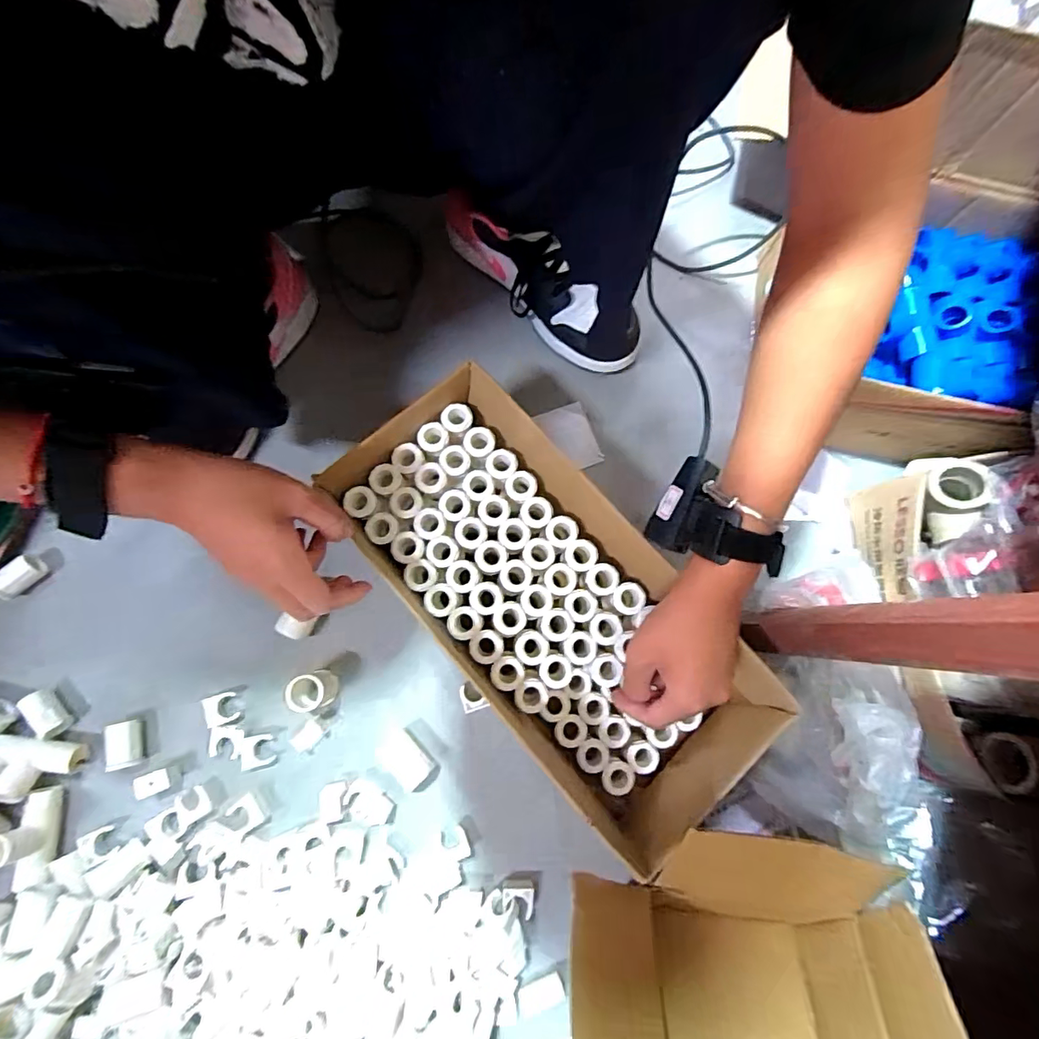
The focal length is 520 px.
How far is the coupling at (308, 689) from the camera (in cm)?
44.9
